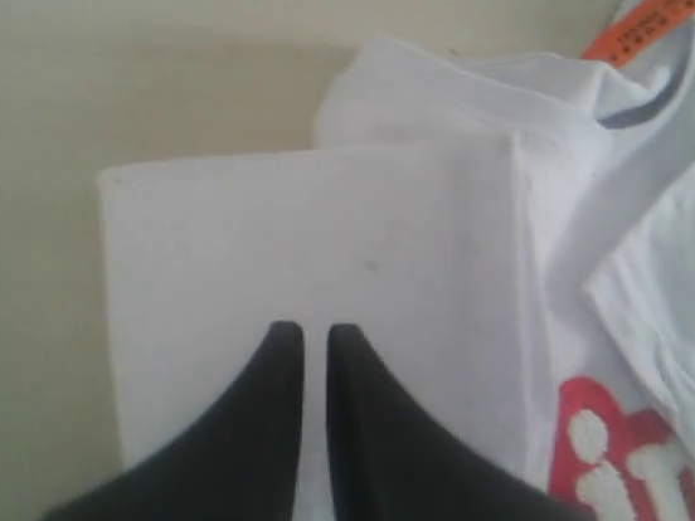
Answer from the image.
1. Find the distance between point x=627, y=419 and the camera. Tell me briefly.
Maybe 22.1cm.
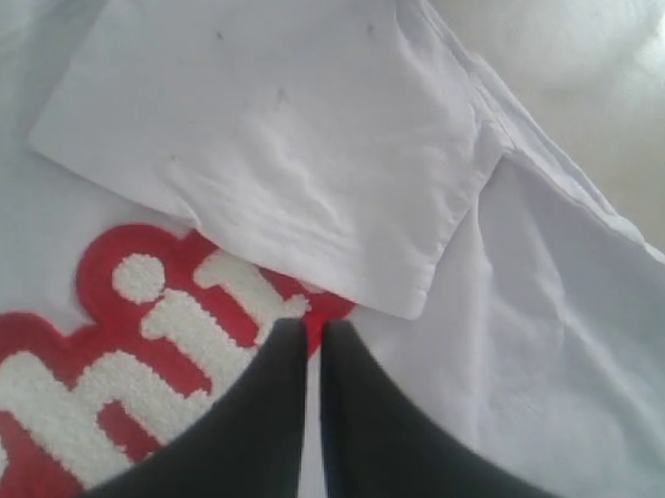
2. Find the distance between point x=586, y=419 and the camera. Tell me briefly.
Maybe 29.3cm.
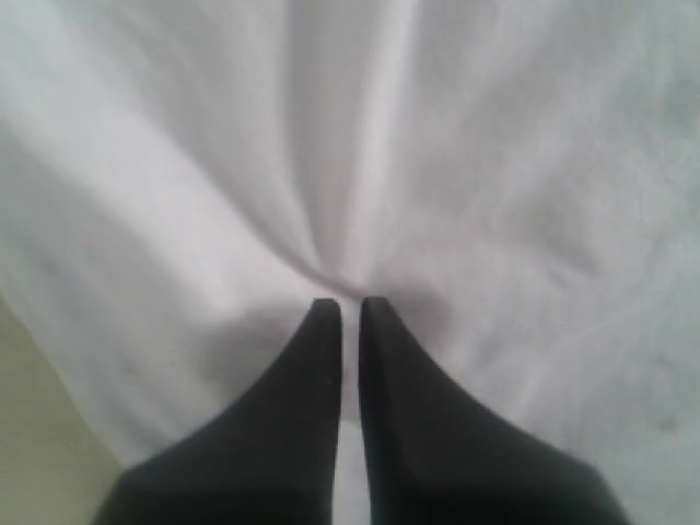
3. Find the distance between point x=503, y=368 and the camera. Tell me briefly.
Maybe 15.7cm.
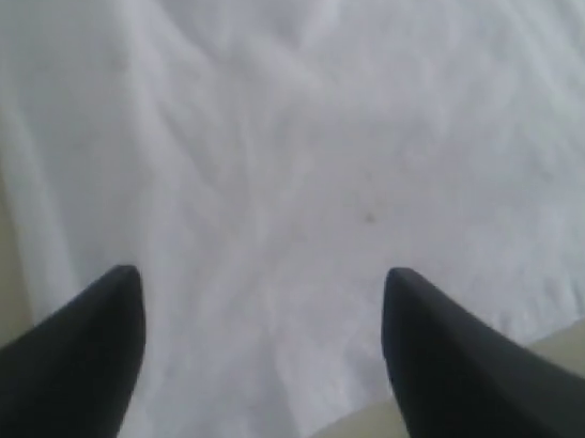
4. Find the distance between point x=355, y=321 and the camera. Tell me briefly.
Maybe 25.9cm.
